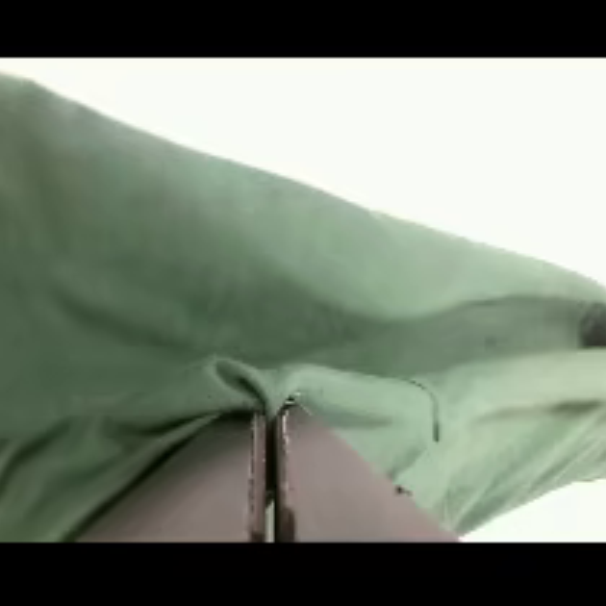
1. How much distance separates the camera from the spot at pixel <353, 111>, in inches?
11.2
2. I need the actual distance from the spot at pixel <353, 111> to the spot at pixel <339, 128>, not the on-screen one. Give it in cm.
1.1
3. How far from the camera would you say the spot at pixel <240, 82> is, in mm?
236
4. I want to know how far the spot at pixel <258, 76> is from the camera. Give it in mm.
242
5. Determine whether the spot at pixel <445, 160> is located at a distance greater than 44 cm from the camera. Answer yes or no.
no
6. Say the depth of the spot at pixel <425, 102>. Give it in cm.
32.4
